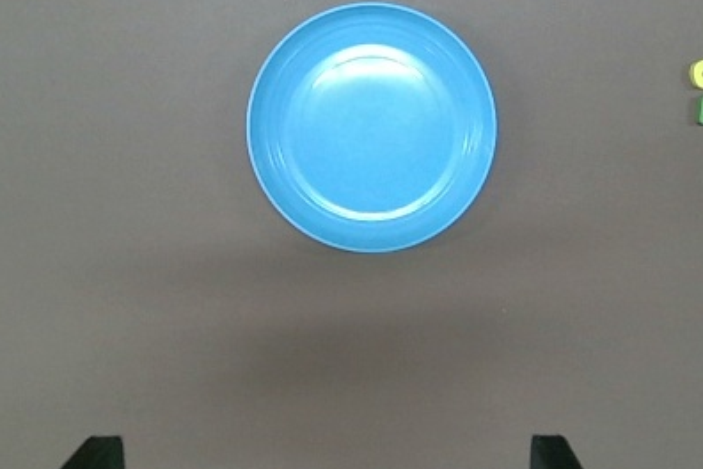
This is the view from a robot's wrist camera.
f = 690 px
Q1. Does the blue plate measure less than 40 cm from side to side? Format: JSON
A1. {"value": true}

